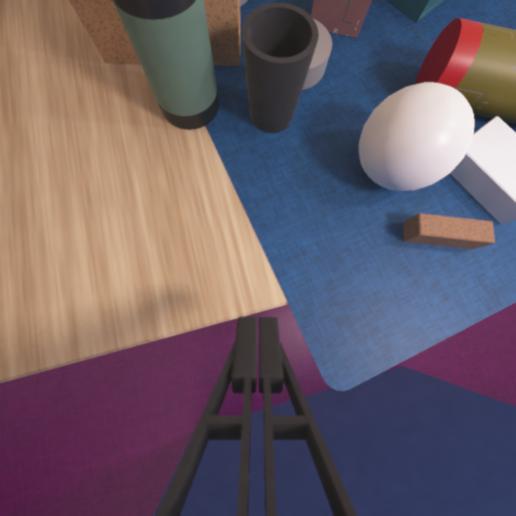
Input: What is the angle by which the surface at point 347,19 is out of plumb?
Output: 0°.
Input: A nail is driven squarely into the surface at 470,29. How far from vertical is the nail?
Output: 2°.
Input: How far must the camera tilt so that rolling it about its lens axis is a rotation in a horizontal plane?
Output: 12°.
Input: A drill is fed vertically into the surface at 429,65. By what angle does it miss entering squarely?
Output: 90°.
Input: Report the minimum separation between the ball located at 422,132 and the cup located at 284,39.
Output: 5 cm.
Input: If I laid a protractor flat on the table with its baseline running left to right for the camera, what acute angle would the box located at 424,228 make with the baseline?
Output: 6°.
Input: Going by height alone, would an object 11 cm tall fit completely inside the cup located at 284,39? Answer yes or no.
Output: No.
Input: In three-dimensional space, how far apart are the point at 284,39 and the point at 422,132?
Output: 11 cm.
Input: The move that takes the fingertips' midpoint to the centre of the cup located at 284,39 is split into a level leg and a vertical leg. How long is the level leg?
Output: 17 cm.
